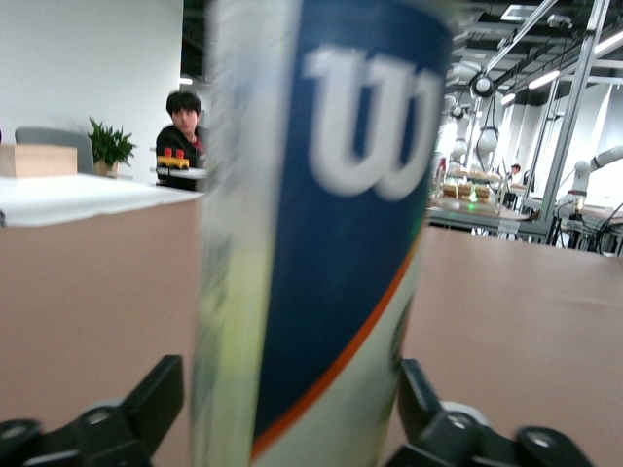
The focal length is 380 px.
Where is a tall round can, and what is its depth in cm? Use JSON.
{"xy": [327, 87], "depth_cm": 8.1}
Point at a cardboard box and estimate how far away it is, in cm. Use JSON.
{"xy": [22, 161], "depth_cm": 109.7}
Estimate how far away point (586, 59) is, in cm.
147.4
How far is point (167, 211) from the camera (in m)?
0.872
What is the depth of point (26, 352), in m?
0.282
